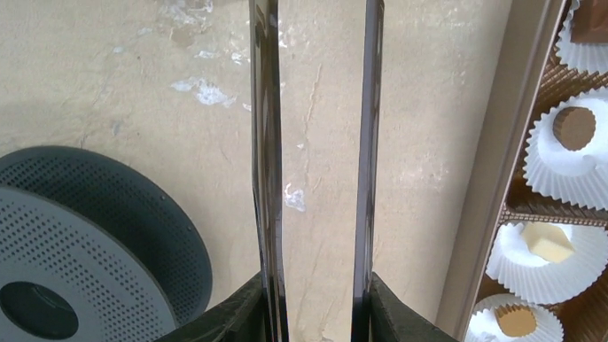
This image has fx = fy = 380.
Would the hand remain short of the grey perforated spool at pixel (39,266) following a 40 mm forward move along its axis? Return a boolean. true
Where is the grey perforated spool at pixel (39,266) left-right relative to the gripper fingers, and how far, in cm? 18.4 to the left
